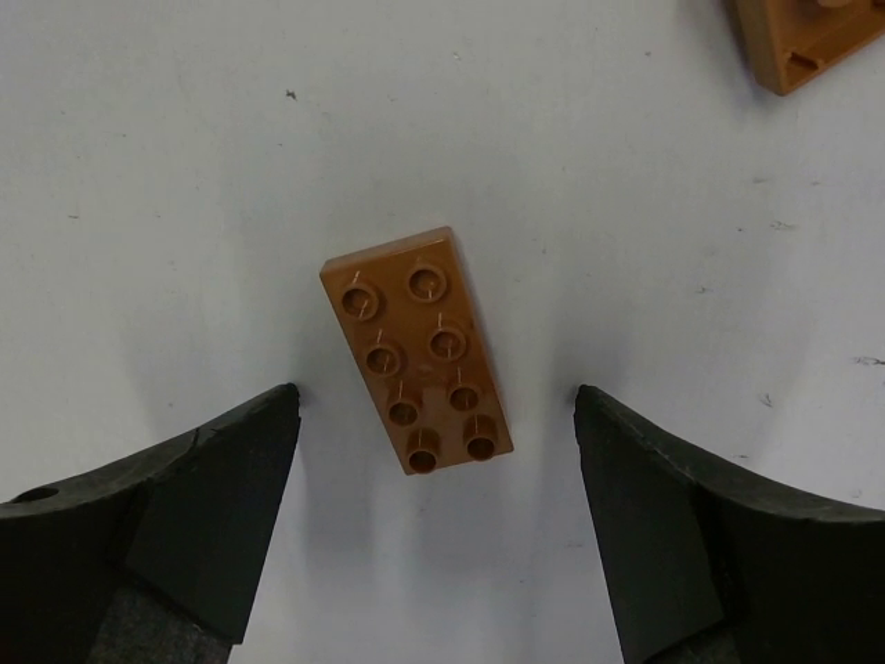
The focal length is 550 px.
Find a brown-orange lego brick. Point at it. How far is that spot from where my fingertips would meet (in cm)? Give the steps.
Where the fingertips would meet: at (434, 396), depth ≈ 14.9 cm
Brown-orange lego brick: at (401, 298), depth ≈ 12.9 cm
Ahead = object depth - fingertip depth = 12.9 - 14.9 = -2.0 cm
Right of the fingertips ≈ -0.7 cm
Down from the fingertips ≈ -2.6 cm
Straight-line distance = √(ahead² + right² + down²) = √((-2.0)² + (-0.7)² + (-2.6)²) = 3.4 cm
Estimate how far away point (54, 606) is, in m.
0.06
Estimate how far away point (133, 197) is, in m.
0.12
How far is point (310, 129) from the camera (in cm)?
11.8
